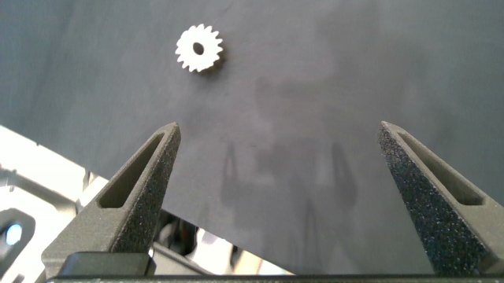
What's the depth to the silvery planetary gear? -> 0.249 m
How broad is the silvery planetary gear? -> 0.042 m
